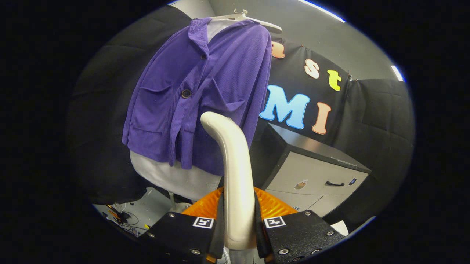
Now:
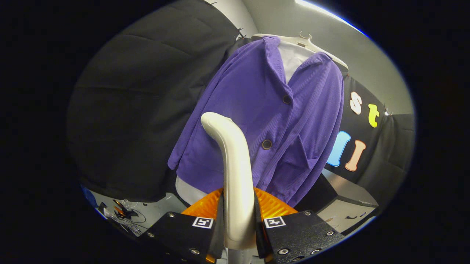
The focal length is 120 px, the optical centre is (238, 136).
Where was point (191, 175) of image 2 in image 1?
[136, 143]
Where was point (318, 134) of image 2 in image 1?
[239, 79]
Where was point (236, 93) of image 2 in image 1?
[165, 64]
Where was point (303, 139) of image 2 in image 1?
[220, 83]
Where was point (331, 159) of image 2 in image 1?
[292, 122]
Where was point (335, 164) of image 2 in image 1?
[299, 126]
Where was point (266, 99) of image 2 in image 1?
[185, 61]
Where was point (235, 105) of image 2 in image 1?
[164, 72]
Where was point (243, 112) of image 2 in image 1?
[169, 75]
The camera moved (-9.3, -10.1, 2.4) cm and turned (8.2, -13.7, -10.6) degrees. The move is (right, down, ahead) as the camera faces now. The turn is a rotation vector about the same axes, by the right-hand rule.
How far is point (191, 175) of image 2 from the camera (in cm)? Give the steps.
Same point in image 1: (136, 143)
Lens distortion: too large to triangulate
Estimated depth ≈ 29.0 cm
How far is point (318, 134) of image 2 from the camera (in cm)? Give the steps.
Same point in image 1: (239, 79)
Lens distortion: too large to triangulate
Estimated depth ≈ 23.0 cm
